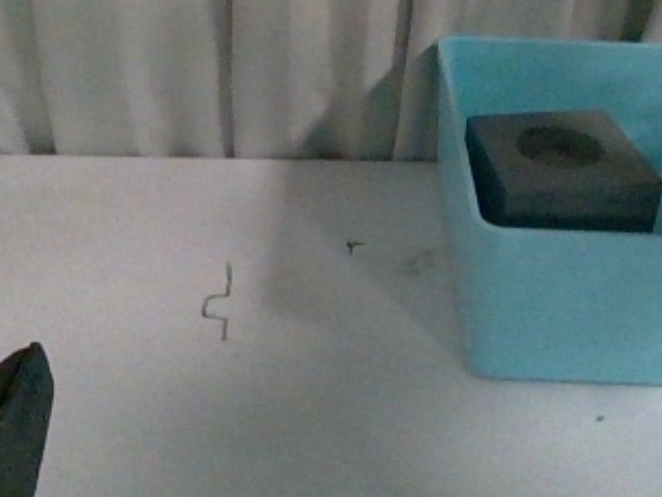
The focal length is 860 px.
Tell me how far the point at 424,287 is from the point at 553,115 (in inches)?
5.32

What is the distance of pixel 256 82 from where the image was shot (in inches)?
23.73

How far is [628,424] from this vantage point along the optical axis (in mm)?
452

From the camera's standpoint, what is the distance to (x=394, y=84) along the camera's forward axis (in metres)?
0.61

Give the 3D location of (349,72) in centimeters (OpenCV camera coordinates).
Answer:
(1.3, -12.6, 60.4)

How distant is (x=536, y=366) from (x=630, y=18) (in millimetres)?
283

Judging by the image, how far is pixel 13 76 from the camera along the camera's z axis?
600 mm

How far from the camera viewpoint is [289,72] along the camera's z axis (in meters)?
0.60

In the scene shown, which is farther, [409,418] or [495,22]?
[495,22]

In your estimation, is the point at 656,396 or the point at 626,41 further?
the point at 626,41

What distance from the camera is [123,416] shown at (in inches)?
17.53

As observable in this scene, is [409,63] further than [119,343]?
Yes

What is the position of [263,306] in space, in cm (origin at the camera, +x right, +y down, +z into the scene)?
(-4.1, 3.4, 51.6)

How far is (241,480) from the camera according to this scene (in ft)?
1.36

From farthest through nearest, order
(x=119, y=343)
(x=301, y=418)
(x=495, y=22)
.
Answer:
(x=495, y=22) → (x=119, y=343) → (x=301, y=418)

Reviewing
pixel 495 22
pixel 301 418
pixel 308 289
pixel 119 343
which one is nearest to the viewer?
pixel 301 418

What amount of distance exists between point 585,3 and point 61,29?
362 millimetres

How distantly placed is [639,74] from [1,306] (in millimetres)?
454

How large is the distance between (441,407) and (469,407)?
0.048ft

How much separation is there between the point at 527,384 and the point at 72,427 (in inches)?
9.44

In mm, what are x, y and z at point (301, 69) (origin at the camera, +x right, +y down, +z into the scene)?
(-21, -126, 598)

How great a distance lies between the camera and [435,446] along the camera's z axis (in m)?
0.44

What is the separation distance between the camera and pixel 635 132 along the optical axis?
63.1cm
